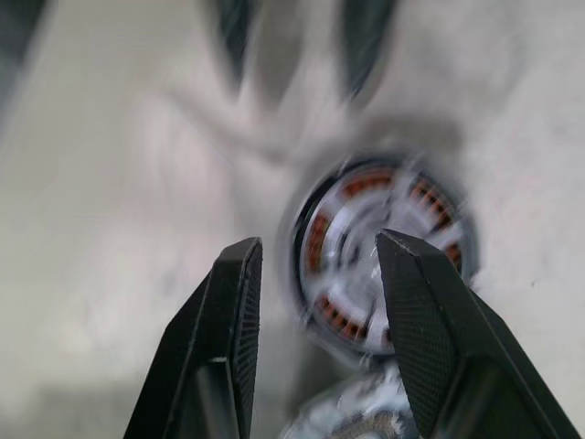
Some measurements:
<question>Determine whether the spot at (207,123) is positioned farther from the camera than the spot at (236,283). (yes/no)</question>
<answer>yes</answer>
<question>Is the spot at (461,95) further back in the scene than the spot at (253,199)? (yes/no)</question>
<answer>yes</answer>
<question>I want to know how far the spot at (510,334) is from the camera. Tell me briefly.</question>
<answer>Somewhere near 0.063 m.</answer>
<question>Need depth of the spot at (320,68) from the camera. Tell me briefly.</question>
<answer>It's about 0.187 m away.</answer>
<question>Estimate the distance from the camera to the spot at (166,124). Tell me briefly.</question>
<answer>0.164 m from the camera.</answer>
